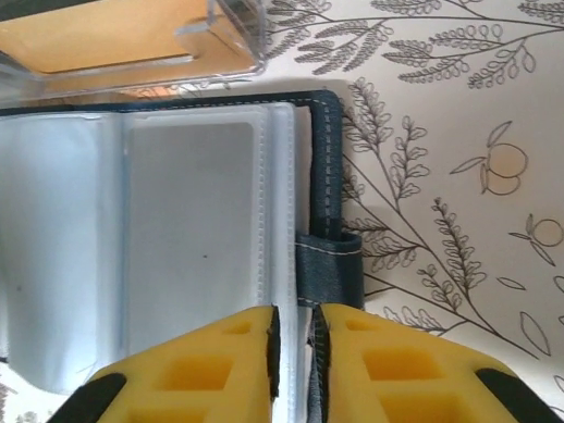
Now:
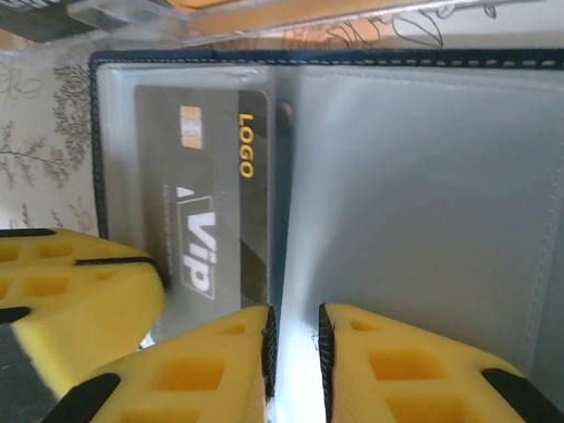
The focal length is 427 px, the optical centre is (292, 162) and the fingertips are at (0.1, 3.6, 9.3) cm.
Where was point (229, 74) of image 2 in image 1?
[84, 119]
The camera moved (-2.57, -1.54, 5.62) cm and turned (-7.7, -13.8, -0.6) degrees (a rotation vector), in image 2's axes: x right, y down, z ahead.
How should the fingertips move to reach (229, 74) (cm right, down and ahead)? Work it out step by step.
Same point in image 1: (84, 119)
Lens distortion: too large to triangulate
Depth by eye ~ 10.7 cm
Right of the camera = (x - centre x) * depth / focal length = (229 - 292) * 10.7 / 427 = -1.6 cm
Down from the camera = (y - centre y) * depth / focal length = (74 - 162) * 10.7 / 427 = -2.2 cm
Offset = (right, down, depth) - fingertips = (-1.6, -2.2, 10.7) - (0.1, 3.6, 9.3) = (-1.7, -5.8, 1.4) cm
Would the fingertips close on that exact spot? no
